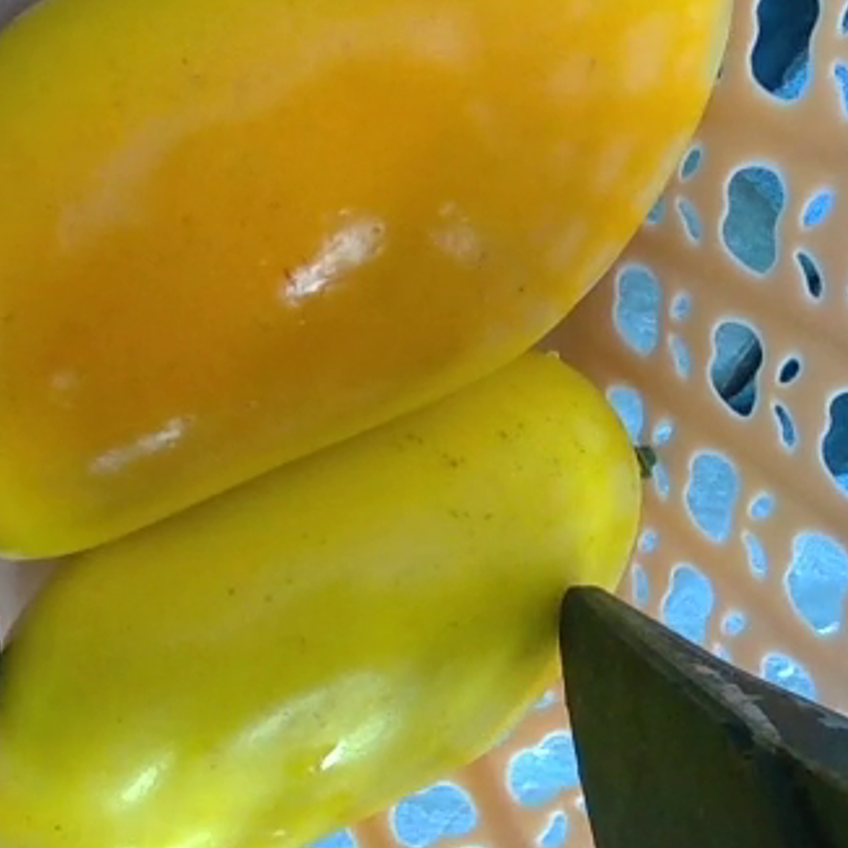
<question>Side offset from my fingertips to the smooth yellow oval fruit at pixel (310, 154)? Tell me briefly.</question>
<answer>About 0.005 m right, I think.</answer>
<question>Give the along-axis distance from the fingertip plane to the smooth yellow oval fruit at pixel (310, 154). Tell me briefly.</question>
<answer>That'd be 0.014 m.</answer>
